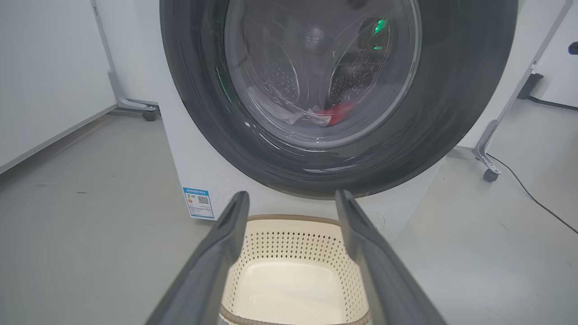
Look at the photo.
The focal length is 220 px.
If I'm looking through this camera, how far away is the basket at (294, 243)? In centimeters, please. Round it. 47 cm
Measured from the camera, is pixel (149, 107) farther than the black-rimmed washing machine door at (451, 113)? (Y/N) Y
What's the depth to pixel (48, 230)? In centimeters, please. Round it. 47 cm
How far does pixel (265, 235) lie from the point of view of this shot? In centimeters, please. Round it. 46 cm
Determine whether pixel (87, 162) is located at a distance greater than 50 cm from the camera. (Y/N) Y
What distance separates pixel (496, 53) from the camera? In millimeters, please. 230 mm
